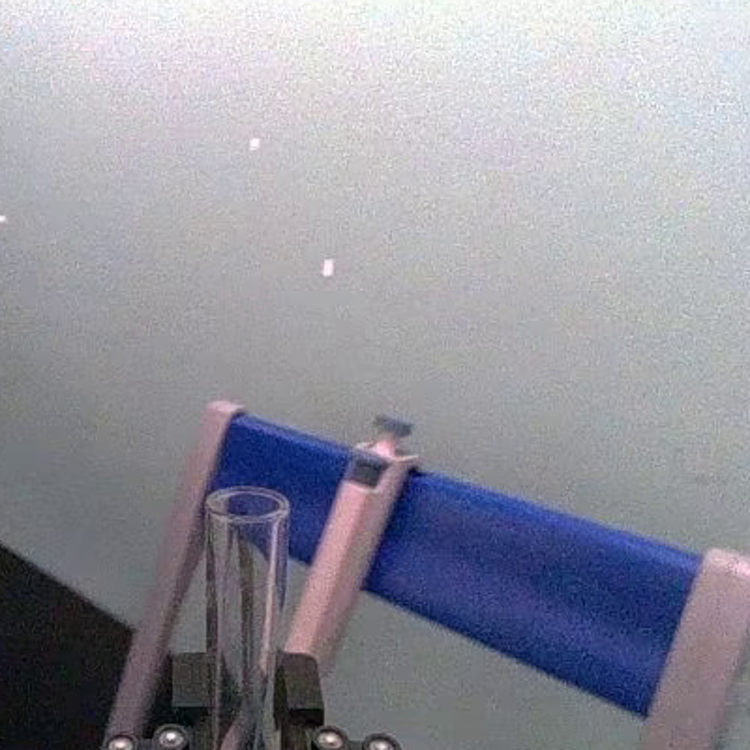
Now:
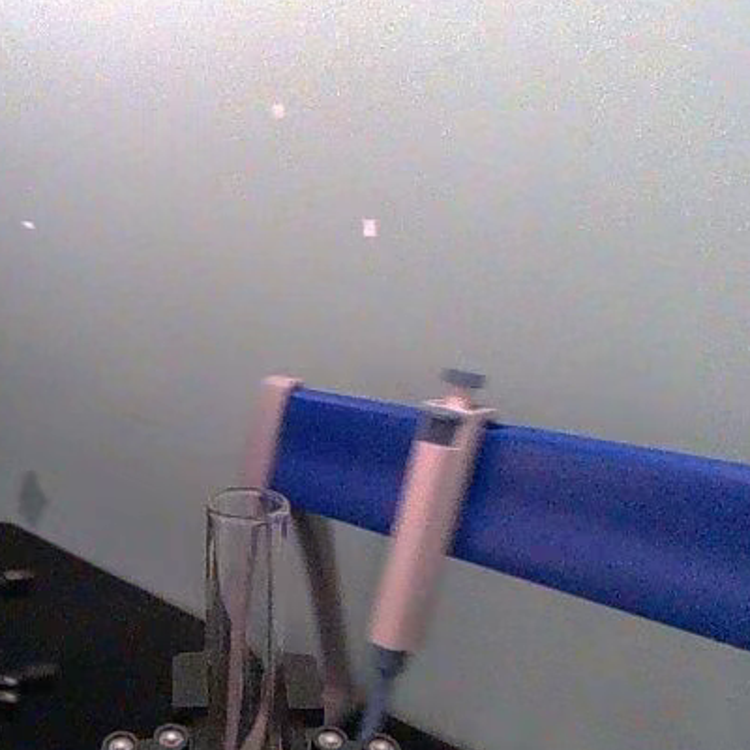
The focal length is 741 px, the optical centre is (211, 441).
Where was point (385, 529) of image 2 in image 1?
[306, 558]
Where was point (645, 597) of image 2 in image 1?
[534, 648]
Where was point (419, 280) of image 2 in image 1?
[368, 323]
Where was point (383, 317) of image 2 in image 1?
[331, 354]
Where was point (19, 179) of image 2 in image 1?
out of view
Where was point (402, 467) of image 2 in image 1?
[328, 503]
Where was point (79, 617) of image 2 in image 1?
[9, 614]
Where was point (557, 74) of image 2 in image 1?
[512, 148]
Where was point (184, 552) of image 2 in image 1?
[120, 558]
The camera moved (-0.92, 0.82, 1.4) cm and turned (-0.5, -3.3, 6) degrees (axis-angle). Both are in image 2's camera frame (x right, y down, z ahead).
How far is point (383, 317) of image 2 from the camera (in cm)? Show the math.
Same point in image 1: (331, 354)
Lens distortion: small
Corrected for the turn = (331, 354) rotated by (0.5, 3.3, -6) degrees = (365, 332)
Shift in x = 365 - 383 = -18 px
Pixels from centre = 365 - 211 = 154 px
Depth = (focal length * move right - pixels from centre * move ahead) / shift = (741 * (-0.92) - 154 * 1.4) / (-18) = (-681.72 - 215.6) / (-18) = -897.32 / (-18) = 49.9 cm
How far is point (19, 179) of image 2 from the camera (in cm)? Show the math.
Same point in image 1: out of view, so can't triangulate
Depth by eye ~ 78.4 cm
